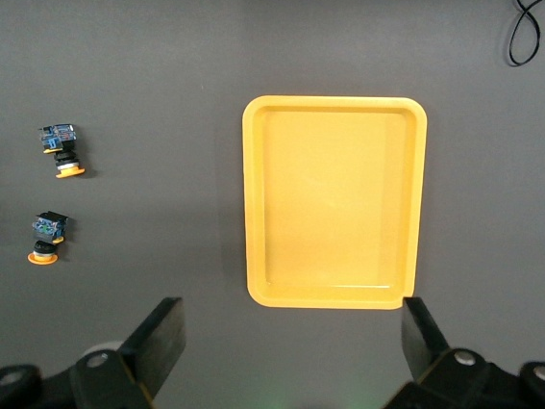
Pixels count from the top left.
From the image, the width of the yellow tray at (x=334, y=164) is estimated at 26.0 cm.
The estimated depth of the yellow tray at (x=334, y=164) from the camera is 57.0 cm.
